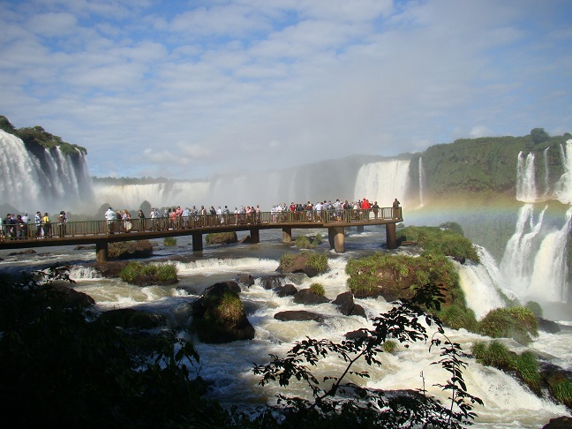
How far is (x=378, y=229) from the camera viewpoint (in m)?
45.4

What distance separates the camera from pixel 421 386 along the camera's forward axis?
10523 millimetres

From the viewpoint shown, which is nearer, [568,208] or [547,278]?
[547,278]

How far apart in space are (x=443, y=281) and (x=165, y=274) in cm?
1188

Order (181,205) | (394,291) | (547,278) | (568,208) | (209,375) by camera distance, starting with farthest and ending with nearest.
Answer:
(181,205), (568,208), (547,278), (394,291), (209,375)

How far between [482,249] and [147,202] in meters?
48.2

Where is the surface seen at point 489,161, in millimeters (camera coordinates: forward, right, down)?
(58500, 26879, -7055)

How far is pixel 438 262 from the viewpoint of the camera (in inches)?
803

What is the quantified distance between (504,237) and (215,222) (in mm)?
30410

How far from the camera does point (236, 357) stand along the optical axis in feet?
38.3

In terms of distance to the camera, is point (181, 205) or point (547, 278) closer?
point (547, 278)

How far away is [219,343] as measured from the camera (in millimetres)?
12578

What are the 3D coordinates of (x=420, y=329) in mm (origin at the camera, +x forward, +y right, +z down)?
(4172, 1268, 1085)

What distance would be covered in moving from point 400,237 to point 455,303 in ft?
42.3

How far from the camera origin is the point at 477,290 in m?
21.4

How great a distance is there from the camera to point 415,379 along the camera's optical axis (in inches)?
432

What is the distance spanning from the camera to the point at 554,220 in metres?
38.3

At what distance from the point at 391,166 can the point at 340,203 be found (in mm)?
29131

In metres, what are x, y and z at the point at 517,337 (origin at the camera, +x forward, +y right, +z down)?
(15.09, 7.89, 4.19)

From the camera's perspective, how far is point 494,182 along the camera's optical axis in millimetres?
56094

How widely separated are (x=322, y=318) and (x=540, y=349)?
7.36 m

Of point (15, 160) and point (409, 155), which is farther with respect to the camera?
point (409, 155)

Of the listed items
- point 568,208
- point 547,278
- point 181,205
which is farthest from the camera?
point 181,205
